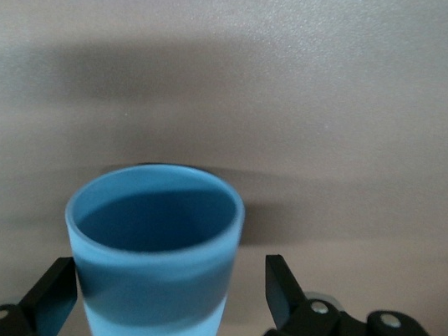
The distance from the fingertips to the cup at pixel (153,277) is 4.8 cm.
